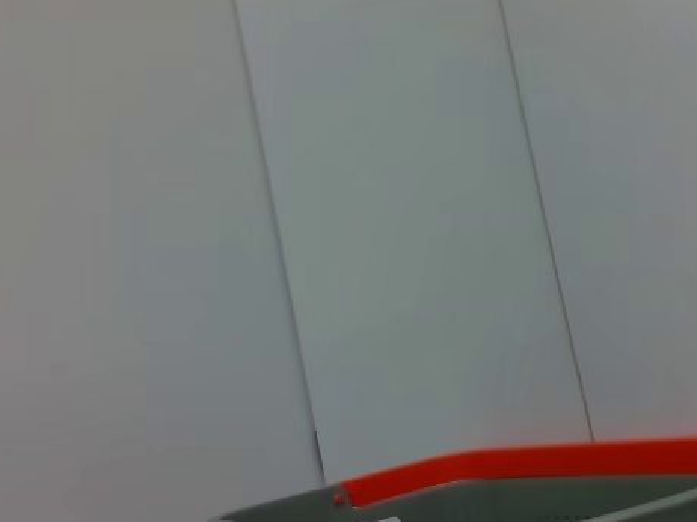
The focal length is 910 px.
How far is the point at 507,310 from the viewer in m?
0.772

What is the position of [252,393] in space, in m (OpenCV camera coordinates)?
(-0.103, 0.142, 0.976)

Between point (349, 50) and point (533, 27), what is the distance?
9.34 inches

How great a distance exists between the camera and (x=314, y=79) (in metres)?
0.966

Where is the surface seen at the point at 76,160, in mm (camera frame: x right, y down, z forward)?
(-276, -101, 933)

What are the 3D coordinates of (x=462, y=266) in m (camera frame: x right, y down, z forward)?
(0.101, 0.005, 0.813)

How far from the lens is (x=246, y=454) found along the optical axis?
37.71 inches

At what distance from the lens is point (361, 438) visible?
3.086 feet

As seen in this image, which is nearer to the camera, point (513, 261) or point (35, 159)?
point (513, 261)

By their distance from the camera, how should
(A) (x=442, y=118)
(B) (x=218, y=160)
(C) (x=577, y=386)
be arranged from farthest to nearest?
(B) (x=218, y=160), (A) (x=442, y=118), (C) (x=577, y=386)

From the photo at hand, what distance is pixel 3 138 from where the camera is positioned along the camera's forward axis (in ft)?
2.959

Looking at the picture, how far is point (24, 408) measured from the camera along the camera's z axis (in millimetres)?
856

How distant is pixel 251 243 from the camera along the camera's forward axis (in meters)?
1.014

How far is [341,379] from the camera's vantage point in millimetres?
961

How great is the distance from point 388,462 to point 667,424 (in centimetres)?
33.1

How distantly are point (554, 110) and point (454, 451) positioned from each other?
320mm

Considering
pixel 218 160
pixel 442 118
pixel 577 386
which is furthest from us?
pixel 218 160

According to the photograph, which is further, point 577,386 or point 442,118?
point 442,118

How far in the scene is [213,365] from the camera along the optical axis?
3.151ft

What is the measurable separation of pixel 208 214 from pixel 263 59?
190mm

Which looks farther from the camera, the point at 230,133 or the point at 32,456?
the point at 230,133

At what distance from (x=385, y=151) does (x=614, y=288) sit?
0.289 metres

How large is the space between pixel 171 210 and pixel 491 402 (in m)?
0.403
